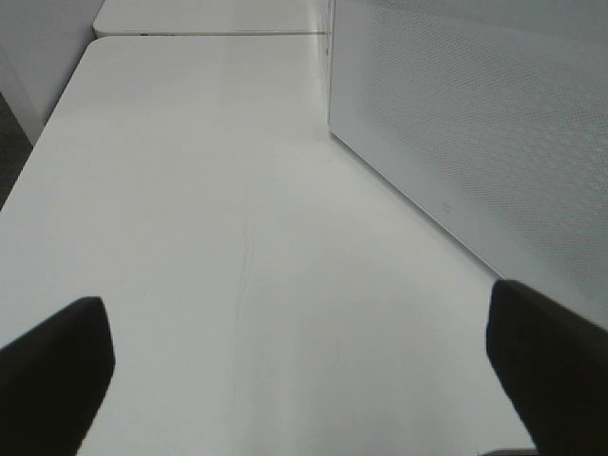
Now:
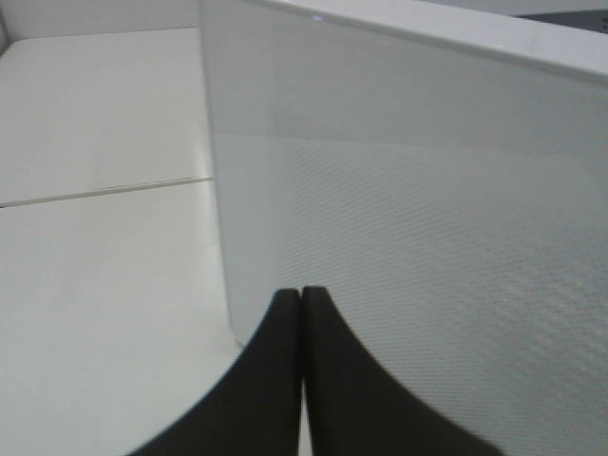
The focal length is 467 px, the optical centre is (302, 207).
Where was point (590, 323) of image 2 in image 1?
[516, 91]
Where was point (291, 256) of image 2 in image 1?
[374, 68]
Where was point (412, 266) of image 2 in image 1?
[440, 67]
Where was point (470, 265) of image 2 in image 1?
[468, 64]
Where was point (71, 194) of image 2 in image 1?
[219, 33]
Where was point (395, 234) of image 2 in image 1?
[434, 48]
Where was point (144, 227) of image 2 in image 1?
[271, 62]
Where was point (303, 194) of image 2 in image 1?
[388, 24]
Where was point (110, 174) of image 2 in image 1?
[246, 21]
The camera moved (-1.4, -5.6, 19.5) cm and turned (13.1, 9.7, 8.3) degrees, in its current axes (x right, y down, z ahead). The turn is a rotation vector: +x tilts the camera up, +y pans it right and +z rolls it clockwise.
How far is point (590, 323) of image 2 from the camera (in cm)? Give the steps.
Match in image 1: (516, 91)
Lens distortion: small
With the camera's turn undone = (516, 91) rotated by (-13.1, -9.7, -8.3) degrees = (411, 182)
Shift in x = 411 - 590 = -179 px
Pixels from centre = 411 - 302 = 109 px
Depth = (focal length · move right - pixels from centre · move ahead) / shift = (467 · (-1.4) - 109 · 19.5) / (-179) = (-653.8 - 2125.5) / (-179) = -2779.3 / (-179) = 15.5 cm
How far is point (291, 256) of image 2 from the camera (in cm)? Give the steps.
Match in image 1: (374, 68)
Lens distortion: small
With the camera's turn undone = (374, 68) rotated by (-13.1, -9.7, -8.3) degrees = (281, 176)
Shift in y = 176 - 256 = -80 px
Pixels from centre = 176 - 207 = -31 px
Depth = (focal length · move down - pixels from centre · move ahead) / shift = (467 · (-5.6) - (-31) · 19.5) / (-80) = (-2615.2 - (-604.5)) / (-80) = -2010.7 / (-80) = 25.1 cm
